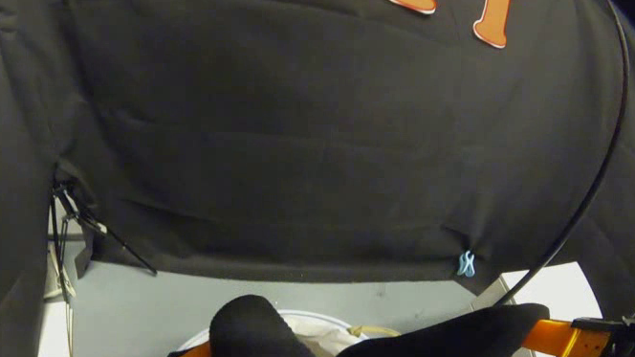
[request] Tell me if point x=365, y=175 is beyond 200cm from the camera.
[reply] no
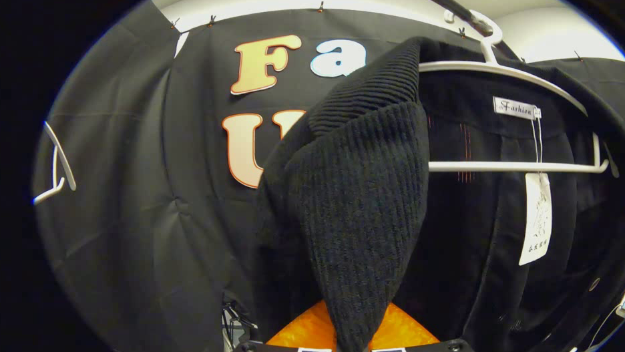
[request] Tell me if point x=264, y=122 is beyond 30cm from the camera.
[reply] yes
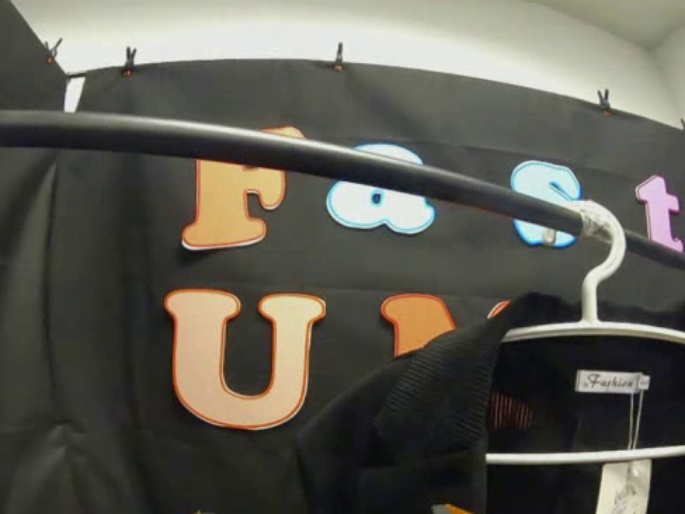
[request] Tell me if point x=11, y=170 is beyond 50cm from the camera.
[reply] yes
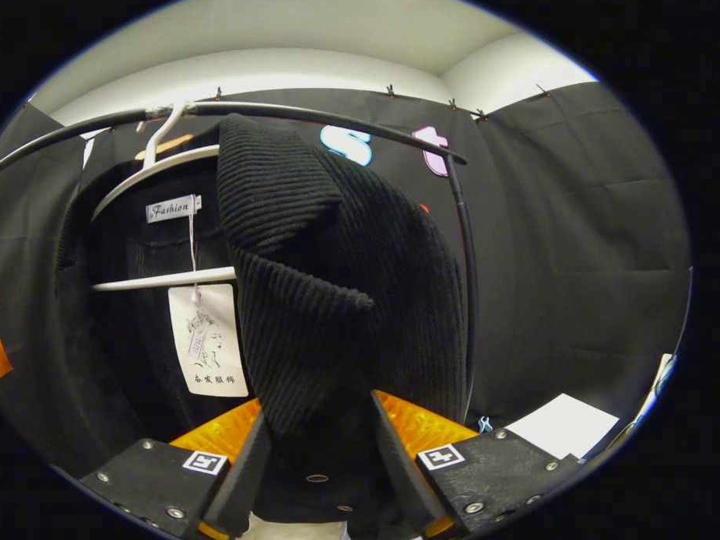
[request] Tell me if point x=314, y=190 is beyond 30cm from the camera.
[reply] no
